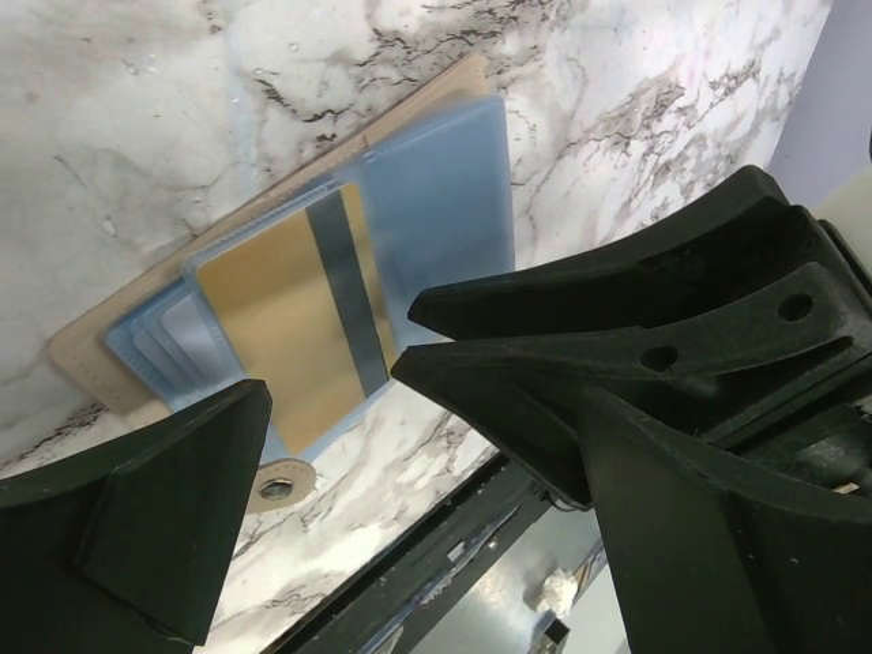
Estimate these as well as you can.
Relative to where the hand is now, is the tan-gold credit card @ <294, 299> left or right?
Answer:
left
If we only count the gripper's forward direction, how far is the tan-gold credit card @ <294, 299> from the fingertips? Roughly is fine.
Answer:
roughly 3 centimeters
